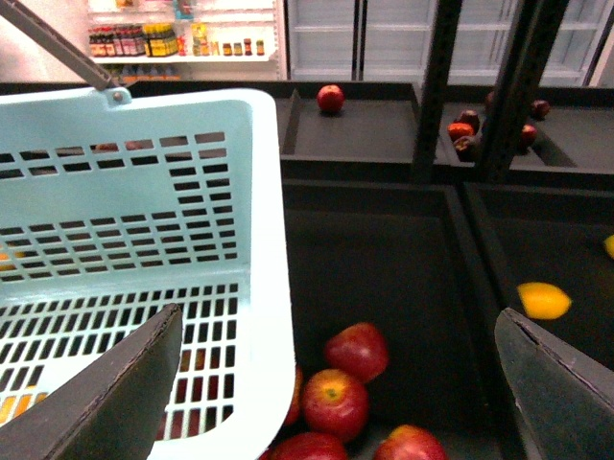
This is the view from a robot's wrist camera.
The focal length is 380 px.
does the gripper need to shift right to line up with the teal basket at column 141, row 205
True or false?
false
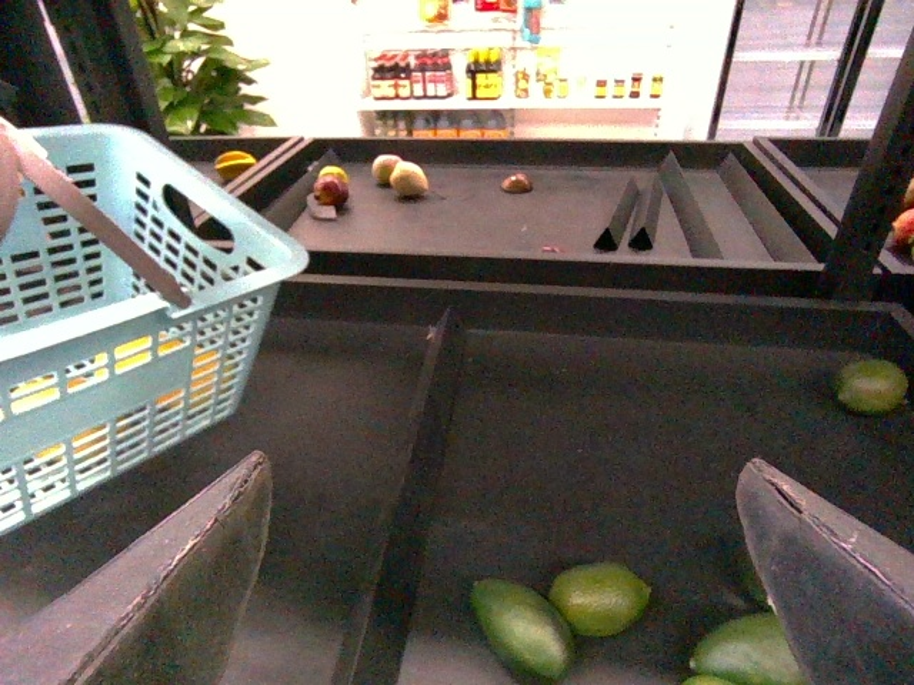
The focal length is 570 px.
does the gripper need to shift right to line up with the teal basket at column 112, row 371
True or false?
false
